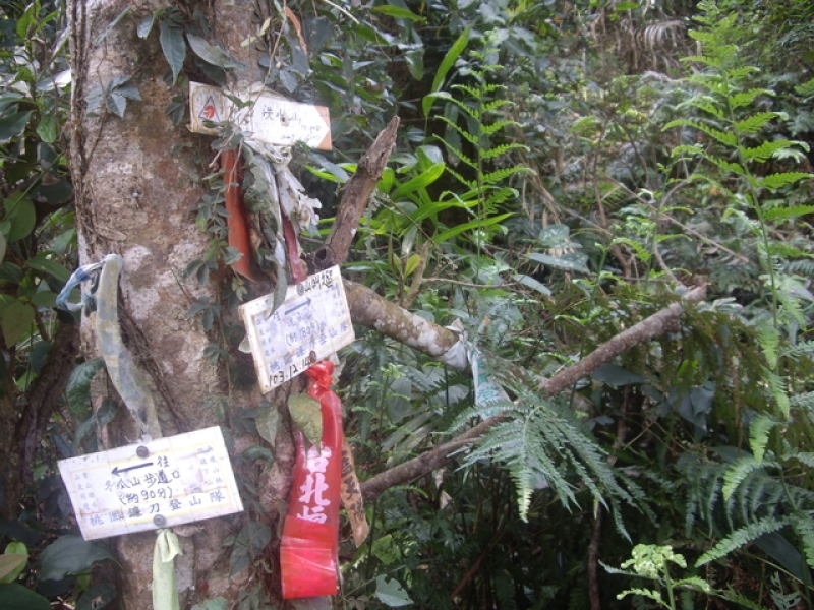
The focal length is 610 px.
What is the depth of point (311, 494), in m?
0.96
